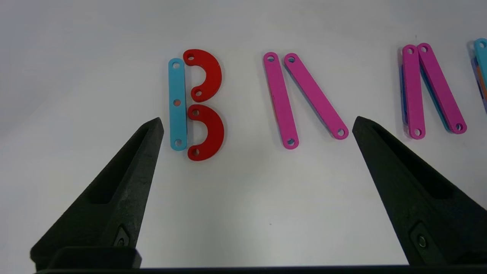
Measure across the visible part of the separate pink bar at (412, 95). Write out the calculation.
True size ≈ 13.1 cm
Edge pixels: (408, 44), (417, 139)
Size in pixels = √((417 - 408)² + (139 - 44)²) = 95 px
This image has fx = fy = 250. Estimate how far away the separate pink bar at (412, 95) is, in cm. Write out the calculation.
Distance from the camera = focal length · true size / size in pixels = 250 · 13.1 / 95 = 34.5 cm
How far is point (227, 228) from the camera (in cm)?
29.1
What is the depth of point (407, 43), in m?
0.345
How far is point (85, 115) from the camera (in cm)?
31.5
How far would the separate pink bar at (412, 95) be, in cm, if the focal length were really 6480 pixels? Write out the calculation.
Distance from the camera = focal length · true size / size in pixels = 6480 · 13.1 / 95 = 893.6 cm
